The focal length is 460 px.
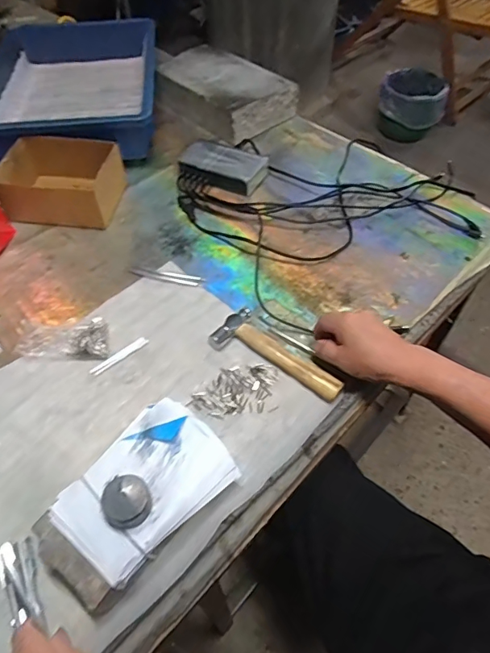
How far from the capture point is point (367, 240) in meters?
0.638

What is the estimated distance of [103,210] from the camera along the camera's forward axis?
63.7 cm

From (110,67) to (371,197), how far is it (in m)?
0.583

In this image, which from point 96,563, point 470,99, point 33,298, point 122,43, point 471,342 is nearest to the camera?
point 96,563

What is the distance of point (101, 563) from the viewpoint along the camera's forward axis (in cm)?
36.7

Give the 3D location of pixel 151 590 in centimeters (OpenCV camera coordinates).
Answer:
(-7.7, 21.9, 38.3)

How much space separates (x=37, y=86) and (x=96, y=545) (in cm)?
85.2

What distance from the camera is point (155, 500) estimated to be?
0.394 metres

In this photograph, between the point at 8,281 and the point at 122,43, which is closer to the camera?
the point at 8,281

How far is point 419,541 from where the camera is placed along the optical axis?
18.57 inches

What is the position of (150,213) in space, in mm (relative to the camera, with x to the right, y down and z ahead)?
(-138, -165, 672)

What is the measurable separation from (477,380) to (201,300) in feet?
1.051

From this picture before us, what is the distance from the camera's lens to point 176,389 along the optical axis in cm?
50.4

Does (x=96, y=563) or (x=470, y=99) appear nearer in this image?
(x=96, y=563)

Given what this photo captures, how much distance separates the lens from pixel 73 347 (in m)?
0.525

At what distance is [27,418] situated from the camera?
48.4cm

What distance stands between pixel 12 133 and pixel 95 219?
0.578 ft

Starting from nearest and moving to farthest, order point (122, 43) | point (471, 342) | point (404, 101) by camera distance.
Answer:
1. point (122, 43)
2. point (471, 342)
3. point (404, 101)

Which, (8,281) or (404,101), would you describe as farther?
(404,101)

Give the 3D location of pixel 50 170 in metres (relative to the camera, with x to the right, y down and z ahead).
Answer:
(-0.298, -0.239, 0.705)

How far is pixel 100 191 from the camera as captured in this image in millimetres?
630

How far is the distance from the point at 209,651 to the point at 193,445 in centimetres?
58.5

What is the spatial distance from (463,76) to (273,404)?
182.6 centimetres
